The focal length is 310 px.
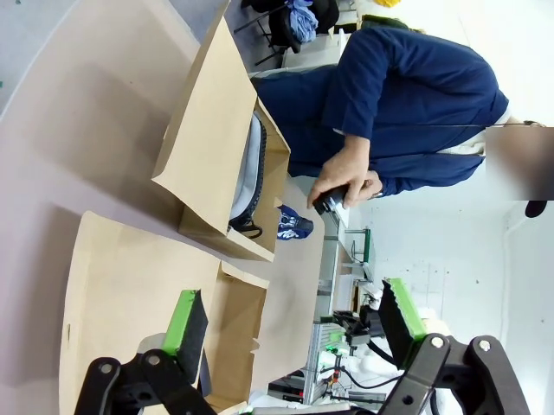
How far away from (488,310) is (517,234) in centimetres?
84.6

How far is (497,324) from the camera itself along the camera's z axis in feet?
7.991

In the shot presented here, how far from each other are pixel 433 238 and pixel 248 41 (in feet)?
8.671

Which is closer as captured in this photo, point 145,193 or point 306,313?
point 145,193

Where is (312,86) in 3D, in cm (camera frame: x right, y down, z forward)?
(8.0, -28.2, 66.2)

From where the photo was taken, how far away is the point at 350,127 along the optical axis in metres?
0.537

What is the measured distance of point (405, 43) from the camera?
0.509 metres

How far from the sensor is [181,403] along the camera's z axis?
0.073 meters

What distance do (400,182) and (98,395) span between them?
0.818 m

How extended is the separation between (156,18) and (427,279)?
3241 millimetres

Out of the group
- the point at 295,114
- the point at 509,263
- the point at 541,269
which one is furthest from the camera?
the point at 509,263

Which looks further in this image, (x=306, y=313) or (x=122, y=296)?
(x=306, y=313)

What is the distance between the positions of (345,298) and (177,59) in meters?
2.182

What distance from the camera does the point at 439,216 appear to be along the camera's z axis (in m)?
3.160

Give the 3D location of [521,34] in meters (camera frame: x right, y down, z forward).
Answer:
(1.868, -1.363, 1.577)

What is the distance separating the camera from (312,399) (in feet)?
6.121

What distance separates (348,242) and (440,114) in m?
1.940

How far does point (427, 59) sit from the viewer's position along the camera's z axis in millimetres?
521

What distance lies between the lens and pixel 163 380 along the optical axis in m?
0.080

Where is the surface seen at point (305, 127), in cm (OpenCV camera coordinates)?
(6.8, -20.1, 72.7)

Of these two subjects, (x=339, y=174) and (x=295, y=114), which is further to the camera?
(x=295, y=114)

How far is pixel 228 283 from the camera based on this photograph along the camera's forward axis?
0.570 meters

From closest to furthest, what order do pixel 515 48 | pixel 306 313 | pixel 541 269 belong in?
pixel 306 313 → pixel 515 48 → pixel 541 269
